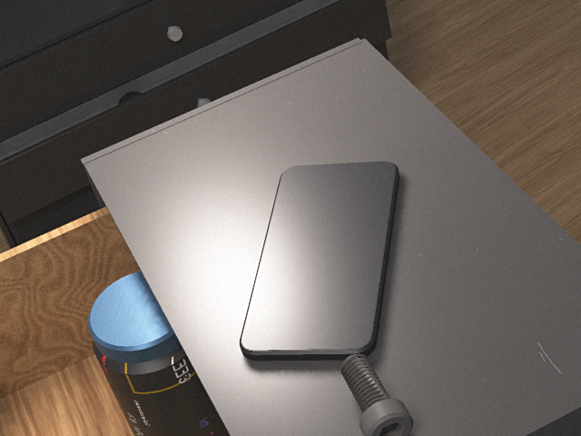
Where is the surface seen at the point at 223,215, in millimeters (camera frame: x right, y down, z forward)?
(-42, -1, 735)

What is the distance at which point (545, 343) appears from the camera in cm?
60.7

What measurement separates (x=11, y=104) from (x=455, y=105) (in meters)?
1.17

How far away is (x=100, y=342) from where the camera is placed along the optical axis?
27.57 inches

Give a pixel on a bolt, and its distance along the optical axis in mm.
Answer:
[375,401], 578 mm

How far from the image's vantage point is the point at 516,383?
0.59 meters

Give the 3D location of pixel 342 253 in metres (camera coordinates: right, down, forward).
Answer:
(0.030, 0.021, 0.675)

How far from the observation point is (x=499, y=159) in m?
2.65

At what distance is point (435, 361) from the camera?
61.4cm

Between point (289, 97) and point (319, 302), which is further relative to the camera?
point (289, 97)

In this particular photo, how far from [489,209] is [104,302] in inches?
9.50

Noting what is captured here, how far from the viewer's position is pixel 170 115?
218.8 centimetres

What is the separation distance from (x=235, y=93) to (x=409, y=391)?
30.5 cm

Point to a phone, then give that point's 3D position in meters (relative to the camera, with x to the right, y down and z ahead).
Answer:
(322, 263), at (0.019, 0.026, 0.673)

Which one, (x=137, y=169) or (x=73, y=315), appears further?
(x=73, y=315)

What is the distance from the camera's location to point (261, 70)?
2231mm

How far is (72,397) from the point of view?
0.86 metres

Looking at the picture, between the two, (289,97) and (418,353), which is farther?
(289,97)

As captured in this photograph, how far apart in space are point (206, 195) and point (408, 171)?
130mm
